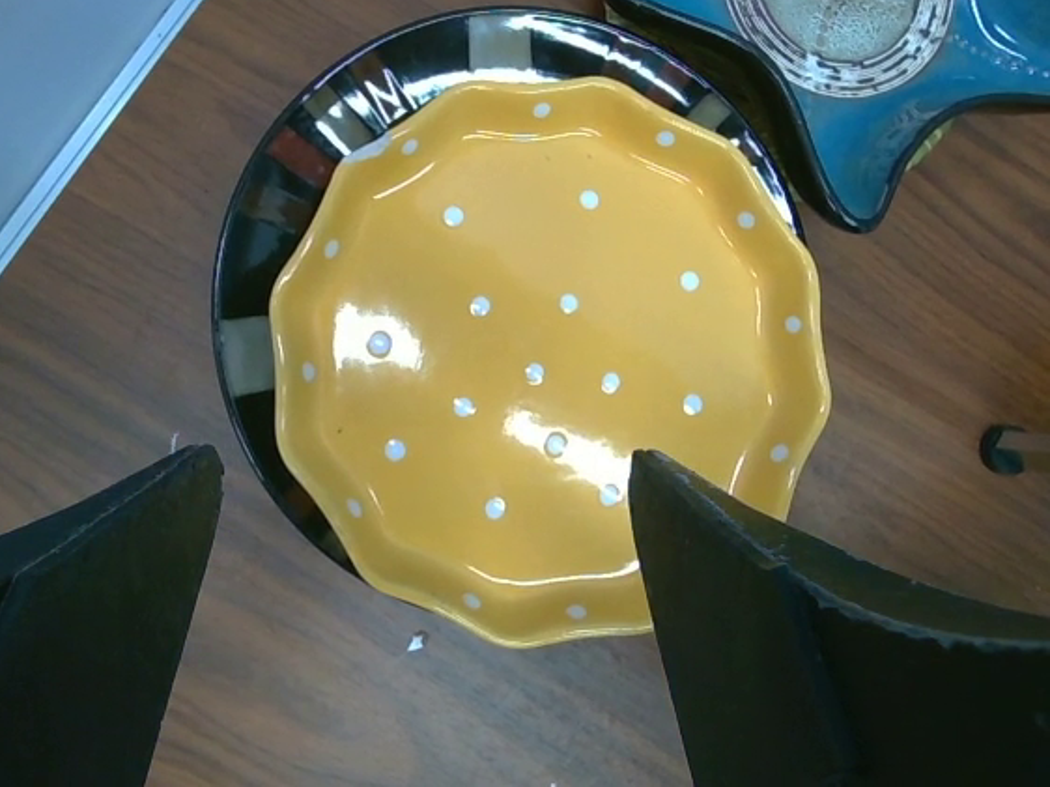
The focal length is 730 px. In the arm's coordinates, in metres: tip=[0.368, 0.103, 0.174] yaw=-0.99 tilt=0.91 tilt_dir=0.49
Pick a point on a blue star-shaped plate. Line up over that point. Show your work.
Blue star-shaped plate: pixel (860, 15)
Spot straight below the gripper: (399, 435)
Error right in the image ≈ 0.192 m
Error up in the image ≈ 0.174 m
Image right, in the arm's axes = (cos(yaw), sin(yaw)) = (cos(-0.99), sin(-0.99)) = (0.549, -0.836)
Image up, in the arm's axes = (-sin(yaw), cos(yaw)) = (0.836, 0.549)
Move = error right · image right + error up · image up = 0.192 · (0.549, -0.836) + 0.174 · (0.836, 0.549) = (0.251, -0.065) m
Goal = tip + move = (0.368, 0.103) + (0.251, -0.065) = (0.619, 0.038) m
Length of the move = √(0.251² + (-0.065)²) = 0.259 m
Lined up to begin with (within 0.02 m)? 0.259 ≥ 0.02, so no
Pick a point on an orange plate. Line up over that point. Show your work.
Orange plate: pixel (553, 281)
Spot straight below the gripper: (399, 435)
Error right in the image ≈ 0.055 m
Error up in the image ≈ 0.055 m
Image right, in the arm's axes = (cos(yaw), sin(yaw)) = (cos(-0.99), sin(-0.99)) = (0.549, -0.836)
Image up, in the arm's axes = (-sin(yaw), cos(yaw)) = (0.836, 0.549)
Move = error right · image right + error up · image up = 0.055 · (0.549, -0.836) + 0.055 · (0.836, 0.549) = (0.076, -0.016) m
Goal = tip + move = (0.368, 0.103) + (0.076, -0.016) = (0.444, 0.087) m
Length of the move = √(0.076² + (-0.016)²) = 0.078 m
Lined up to begin with (within 0.02 m)? 0.078 ≥ 0.02, so no
